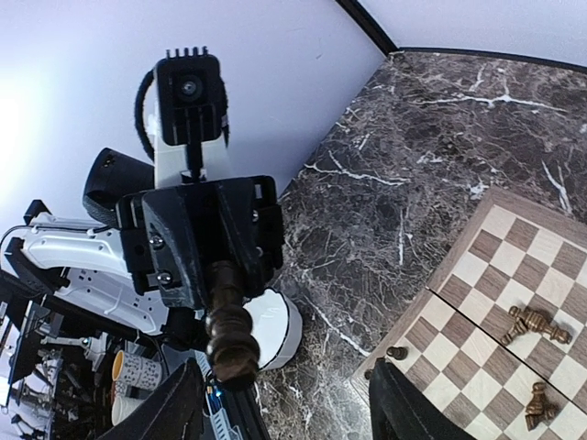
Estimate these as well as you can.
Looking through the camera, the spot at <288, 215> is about 64.6 centimeters away.
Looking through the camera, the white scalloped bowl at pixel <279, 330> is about 45.4 centimeters away.
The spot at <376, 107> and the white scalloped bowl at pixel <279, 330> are 45.9 centimeters apart.
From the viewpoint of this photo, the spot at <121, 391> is 80.4 centimeters away.
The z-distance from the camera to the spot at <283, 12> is 58.1 centimeters.
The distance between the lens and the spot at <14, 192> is 51.7 centimeters.
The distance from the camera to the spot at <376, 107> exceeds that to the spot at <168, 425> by 52.2 centimeters.
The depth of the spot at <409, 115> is 50.7 centimeters.
